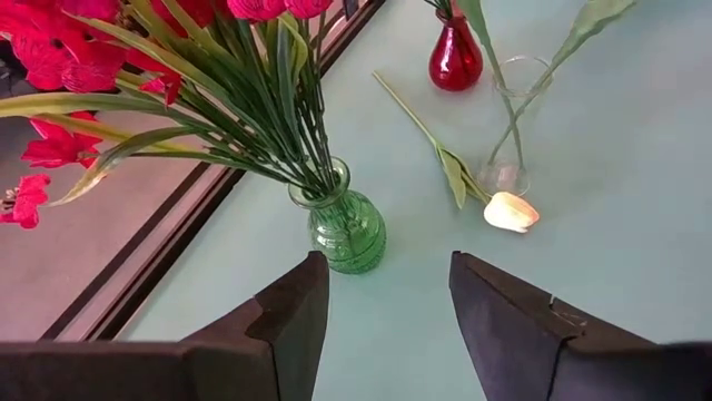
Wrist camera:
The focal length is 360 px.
range to the green vase from gripper tips: 20.4cm
range to the cream-yellow rosebud from gripper tips: 27.2cm
range to the leaf located at [448, 159] from gripper tips: 32.0cm
